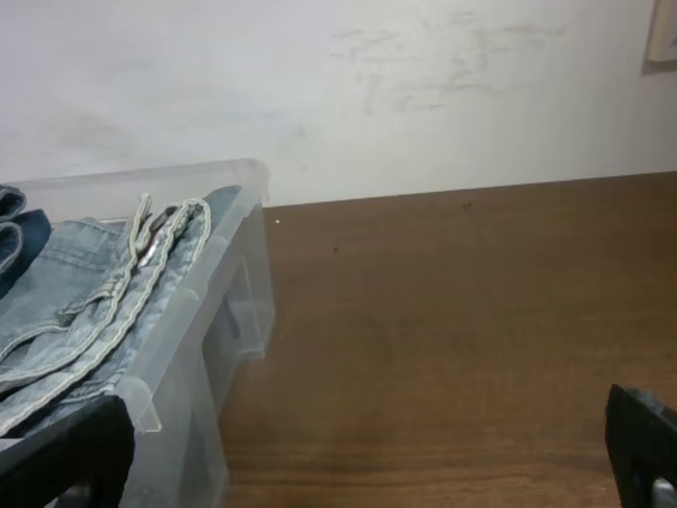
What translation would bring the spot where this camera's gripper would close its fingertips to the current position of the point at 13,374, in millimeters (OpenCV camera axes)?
(-140, 17, 101)

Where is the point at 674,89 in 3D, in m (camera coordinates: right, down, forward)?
(0.402, -0.197, 0.532)

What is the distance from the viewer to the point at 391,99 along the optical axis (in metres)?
0.56

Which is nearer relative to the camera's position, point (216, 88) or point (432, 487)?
point (432, 487)

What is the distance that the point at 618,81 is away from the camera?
0.53 meters

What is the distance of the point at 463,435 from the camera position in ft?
0.93

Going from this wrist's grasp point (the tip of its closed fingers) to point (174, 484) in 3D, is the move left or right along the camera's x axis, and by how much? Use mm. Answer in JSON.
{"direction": "left", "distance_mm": 79}

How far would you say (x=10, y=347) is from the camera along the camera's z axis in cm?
25.8

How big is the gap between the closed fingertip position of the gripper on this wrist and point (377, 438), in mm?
214

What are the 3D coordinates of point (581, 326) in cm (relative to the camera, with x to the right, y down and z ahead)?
(19.2, 5.7, 35.6)

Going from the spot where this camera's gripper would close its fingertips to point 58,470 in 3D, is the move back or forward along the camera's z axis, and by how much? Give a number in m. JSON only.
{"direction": "back", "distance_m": 0.025}

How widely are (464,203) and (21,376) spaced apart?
1.616 feet

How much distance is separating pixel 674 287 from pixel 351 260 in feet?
0.97

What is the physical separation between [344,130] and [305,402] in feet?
1.21

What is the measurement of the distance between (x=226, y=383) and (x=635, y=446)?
300 millimetres

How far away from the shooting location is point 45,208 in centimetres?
38.4

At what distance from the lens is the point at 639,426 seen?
0.256 feet

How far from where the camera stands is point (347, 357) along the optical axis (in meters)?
0.36

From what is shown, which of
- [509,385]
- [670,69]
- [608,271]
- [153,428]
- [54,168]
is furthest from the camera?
[54,168]

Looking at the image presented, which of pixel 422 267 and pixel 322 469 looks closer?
pixel 322 469

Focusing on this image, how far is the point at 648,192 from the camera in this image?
0.54 meters

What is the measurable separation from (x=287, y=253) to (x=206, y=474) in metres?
0.28

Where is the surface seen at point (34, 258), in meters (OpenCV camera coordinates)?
(-0.225, 0.004, 0.342)

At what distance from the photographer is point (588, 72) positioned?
1.735 feet

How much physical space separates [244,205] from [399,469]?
190mm

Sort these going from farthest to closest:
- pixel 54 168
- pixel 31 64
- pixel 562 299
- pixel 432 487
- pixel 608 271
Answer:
pixel 54 168 → pixel 31 64 → pixel 608 271 → pixel 562 299 → pixel 432 487
